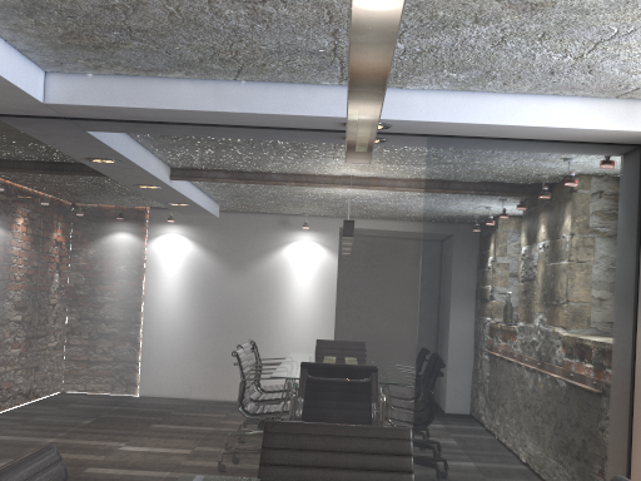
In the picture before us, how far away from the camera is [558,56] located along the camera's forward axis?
4.05 metres

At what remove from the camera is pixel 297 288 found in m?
5.16

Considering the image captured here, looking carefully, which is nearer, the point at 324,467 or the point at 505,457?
the point at 324,467

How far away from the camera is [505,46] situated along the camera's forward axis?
3.93 metres

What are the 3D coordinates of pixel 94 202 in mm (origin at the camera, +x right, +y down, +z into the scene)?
(-1060, -179, 5202)

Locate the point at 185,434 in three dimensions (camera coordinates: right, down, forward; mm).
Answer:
(-626, 900, 5138)

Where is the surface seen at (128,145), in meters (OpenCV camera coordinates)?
(-0.90, -0.44, 5.21)

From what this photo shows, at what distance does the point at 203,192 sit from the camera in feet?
17.0

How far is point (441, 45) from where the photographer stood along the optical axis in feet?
13.0

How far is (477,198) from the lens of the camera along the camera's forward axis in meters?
5.14

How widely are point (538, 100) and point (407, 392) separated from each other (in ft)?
4.76

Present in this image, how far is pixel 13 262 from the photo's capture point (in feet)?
17.0

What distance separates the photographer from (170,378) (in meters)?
5.15

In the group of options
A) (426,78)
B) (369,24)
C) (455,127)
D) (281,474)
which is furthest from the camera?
(455,127)

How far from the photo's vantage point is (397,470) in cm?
346

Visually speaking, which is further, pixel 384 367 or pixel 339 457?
pixel 384 367

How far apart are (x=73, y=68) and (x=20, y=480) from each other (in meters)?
2.67

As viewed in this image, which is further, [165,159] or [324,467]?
[165,159]

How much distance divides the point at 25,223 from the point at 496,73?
2304mm

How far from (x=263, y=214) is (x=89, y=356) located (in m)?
1.05

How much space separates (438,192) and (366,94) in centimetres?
306

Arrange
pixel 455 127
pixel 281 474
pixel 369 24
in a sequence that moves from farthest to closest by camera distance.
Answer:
pixel 455 127 → pixel 281 474 → pixel 369 24

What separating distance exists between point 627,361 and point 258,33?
2383mm
